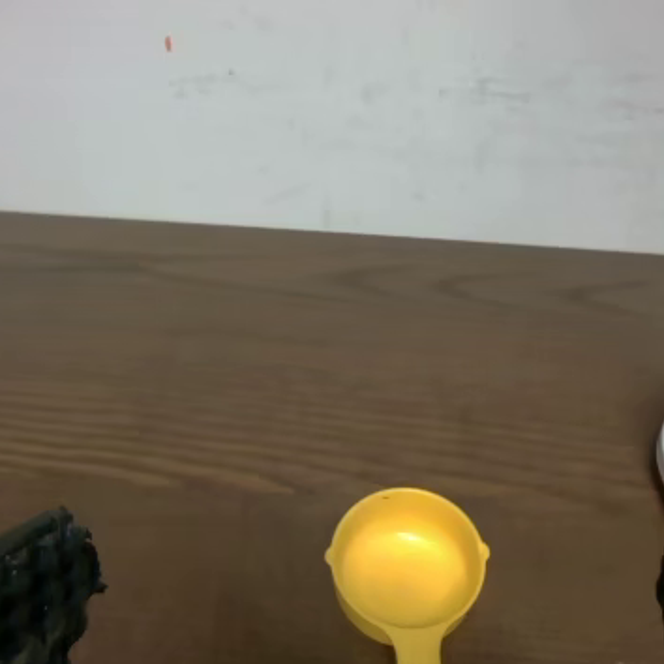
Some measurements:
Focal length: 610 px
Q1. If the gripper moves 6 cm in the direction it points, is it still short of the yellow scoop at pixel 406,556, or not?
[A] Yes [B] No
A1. A

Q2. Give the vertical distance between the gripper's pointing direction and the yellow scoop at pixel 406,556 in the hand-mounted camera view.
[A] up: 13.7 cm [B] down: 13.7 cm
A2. B

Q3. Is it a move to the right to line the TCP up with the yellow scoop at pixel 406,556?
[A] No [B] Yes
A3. B

